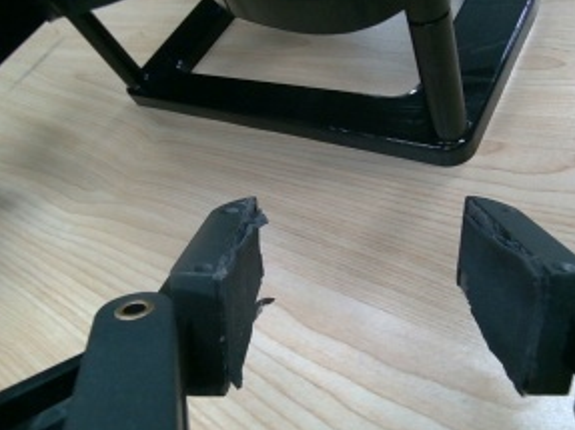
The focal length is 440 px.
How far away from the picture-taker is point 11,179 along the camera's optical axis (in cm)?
36.8

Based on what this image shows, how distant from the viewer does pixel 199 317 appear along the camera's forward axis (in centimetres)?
7.3

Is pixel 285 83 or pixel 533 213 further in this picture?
pixel 285 83

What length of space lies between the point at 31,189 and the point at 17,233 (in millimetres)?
41

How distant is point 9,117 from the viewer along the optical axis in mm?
436

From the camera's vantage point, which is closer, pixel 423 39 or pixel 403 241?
pixel 423 39

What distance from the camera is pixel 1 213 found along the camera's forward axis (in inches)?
13.66

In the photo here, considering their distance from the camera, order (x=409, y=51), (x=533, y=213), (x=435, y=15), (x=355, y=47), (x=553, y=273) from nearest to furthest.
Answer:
(x=553, y=273) → (x=435, y=15) → (x=533, y=213) → (x=409, y=51) → (x=355, y=47)

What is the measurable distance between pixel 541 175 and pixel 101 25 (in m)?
0.290

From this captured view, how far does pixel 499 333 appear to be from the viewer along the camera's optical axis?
0.266 ft

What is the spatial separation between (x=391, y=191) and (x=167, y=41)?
0.817 ft

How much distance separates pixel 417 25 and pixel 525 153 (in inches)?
3.32

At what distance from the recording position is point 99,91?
391mm

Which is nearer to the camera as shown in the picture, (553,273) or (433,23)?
(553,273)

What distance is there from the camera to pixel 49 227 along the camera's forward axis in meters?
0.312

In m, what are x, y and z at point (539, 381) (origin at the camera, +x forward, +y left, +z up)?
(0.072, -0.044, -0.029)

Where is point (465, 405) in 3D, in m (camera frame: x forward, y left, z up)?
(0.150, -0.063, -0.067)

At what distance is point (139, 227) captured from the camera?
0.896 ft

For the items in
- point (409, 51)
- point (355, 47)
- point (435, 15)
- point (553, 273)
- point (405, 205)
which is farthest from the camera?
point (355, 47)

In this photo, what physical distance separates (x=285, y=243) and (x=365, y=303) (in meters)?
0.054

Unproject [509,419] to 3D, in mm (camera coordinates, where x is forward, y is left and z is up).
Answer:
(142, -75, -69)

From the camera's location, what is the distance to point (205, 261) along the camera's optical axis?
7.5 cm

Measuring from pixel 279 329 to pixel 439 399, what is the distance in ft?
0.243
